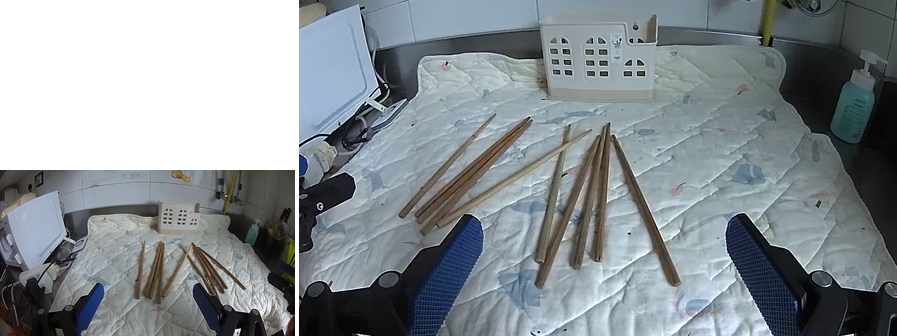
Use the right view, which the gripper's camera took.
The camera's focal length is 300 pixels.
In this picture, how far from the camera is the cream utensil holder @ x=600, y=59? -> 479 millimeters
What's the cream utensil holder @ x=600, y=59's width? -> 190 millimeters
